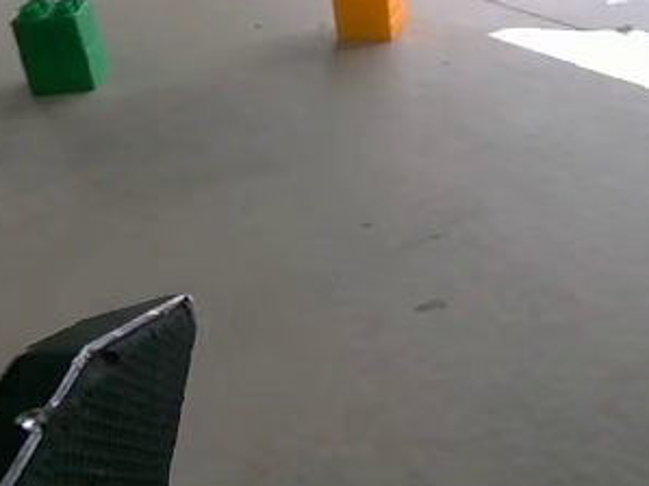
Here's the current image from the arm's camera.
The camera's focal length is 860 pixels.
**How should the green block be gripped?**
By its flat opposite sides.

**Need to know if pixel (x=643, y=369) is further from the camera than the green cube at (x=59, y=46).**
No

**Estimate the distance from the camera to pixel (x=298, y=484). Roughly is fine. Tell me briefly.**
Looks like 20 cm.

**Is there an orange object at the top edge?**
Yes, an orange block is partly in view at the top edge.

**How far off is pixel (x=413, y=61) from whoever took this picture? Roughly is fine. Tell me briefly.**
Estimated at 42 cm.

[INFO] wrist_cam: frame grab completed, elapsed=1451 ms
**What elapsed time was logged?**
1451 ms

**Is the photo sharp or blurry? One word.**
Blurry

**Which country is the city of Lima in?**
Lima is in Peru.

